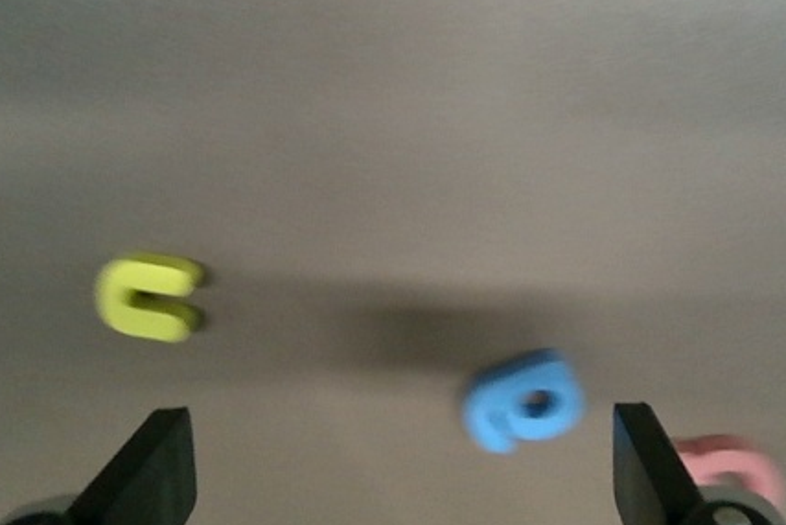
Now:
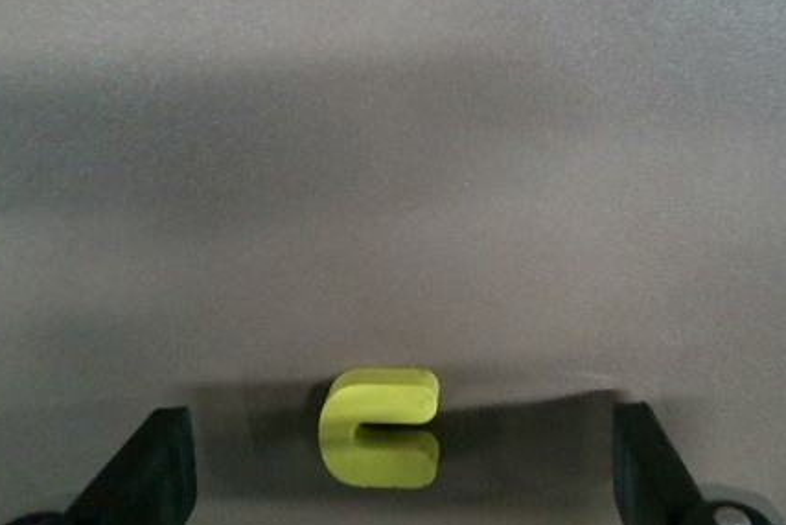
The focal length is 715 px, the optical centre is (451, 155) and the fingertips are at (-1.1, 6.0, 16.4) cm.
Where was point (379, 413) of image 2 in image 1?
[145, 285]
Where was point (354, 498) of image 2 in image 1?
[126, 342]
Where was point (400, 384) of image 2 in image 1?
[165, 266]
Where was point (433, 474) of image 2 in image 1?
[186, 333]
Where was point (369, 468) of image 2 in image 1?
[136, 322]
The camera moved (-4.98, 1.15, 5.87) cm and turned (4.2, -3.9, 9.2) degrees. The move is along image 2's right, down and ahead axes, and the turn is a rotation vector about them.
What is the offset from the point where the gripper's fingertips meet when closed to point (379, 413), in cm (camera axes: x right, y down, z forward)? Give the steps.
Match in image 1: (145, 285)
Lens distortion: small
Corrected for the turn = (145, 285) rotated by (-4.2, 3.9, -9.2) degrees = (224, 379)
Parallax in x = 224 - 379 = -155 px
Pixels from centre = 224 - 451 = -227 px
Depth = (focal length * move right - pixels from centre * move ahead) / parallax = (715 * (-4.98) - (-227) * 5.87) / (-155) = (-3560.7 - (-1332.49)) / (-155) = -2228.21 / (-155) = 14.4 cm
Right of the camera = (x - centre x) * depth / focal length = (379 - 451) * 14.4 / 715 = -1.5 cm
Down from the camera = (y - centre y) * depth / focal length = (413 - 155) * 14.4 / 715 = 5.2 cm
Offset = (right, down, depth) - fingertips = (-1.5, 5.2, 14.4) - (-1.1, 6.0, 16.4) = (-0.4, -0.8, -2.0) cm
Would the fingertips close on that exact spot? yes
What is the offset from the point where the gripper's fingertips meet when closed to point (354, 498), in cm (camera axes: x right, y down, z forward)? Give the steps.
Match in image 1: (126, 342)
Lens distortion: small
Corrected for the turn = (126, 342) rotated by (-4.2, 3.9, -9.2) degrees = (214, 439)
Parallax in x = 214 - 354 = -140 px
Pixels from centre = 214 - 451 = -237 px
Depth = (focal length * move right - pixels from centre * move ahead) / parallax = (715 * (-4.98) - (-237) * 5.87) / (-140) = (-3560.7 - (-1391.19)) / (-140) = -2169.51 / (-140) = 15.5 cm
Right of the camera = (x - centre x) * depth / focal length = (354 - 451) * 15.5 / 715 = -2.1 cm
Down from the camera = (y - centre y) * depth / focal length = (498 - 155) * 15.5 / 715 = 7.4 cm
Offset = (right, down, depth) - fingertips = (-2.1, 7.4, 15.5) - (-1.1, 6.0, 16.4) = (-1.0, 1.4, -0.9) cm
Would the fingertips close on that exact spot? maybe
